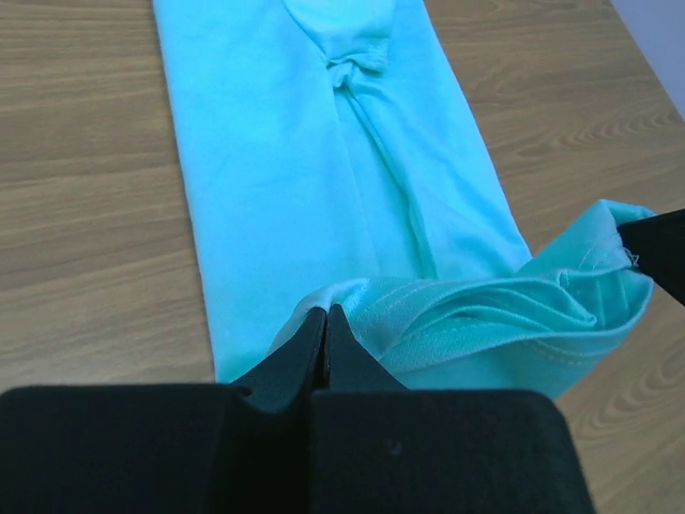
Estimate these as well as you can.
**Question:** Point (649, 290) and point (406, 229): how much farther off is the second one (mm)? Roughly is fine. Write numbers in words.
**Answer:** one hundred ten millimetres

**Question:** how far point (406, 229) from point (486, 60)
Report lengths in mm. Roughly is fine. Write numbers in words.
**Answer:** two hundred seventeen millimetres

**Question:** What depth would a depth sensor at the camera report for point (241, 186) (mm)? Roughly is fine. Write numbers in words.
**Answer:** two hundred fifty-five millimetres

**Question:** What's farther from the viewpoint: point (57, 307) or point (445, 151)?
**Answer:** point (445, 151)

